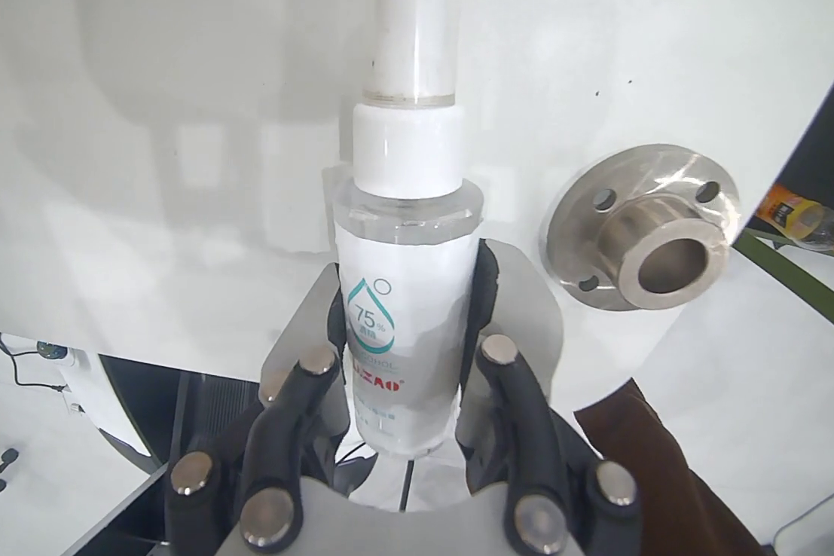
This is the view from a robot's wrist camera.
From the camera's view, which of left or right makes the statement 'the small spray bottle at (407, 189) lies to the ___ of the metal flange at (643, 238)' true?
left
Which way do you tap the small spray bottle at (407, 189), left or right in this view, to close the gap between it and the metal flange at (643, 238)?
right
